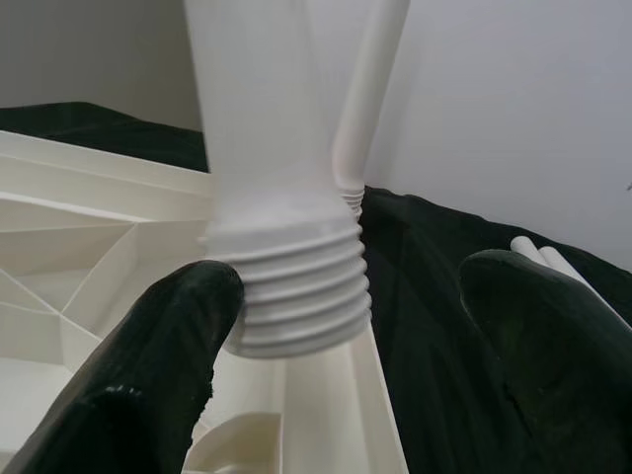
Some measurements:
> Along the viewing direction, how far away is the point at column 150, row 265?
28.2 centimetres
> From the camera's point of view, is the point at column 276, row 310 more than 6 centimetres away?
yep
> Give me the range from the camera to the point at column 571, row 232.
44.7 centimetres
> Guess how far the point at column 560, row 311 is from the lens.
6.7 centimetres
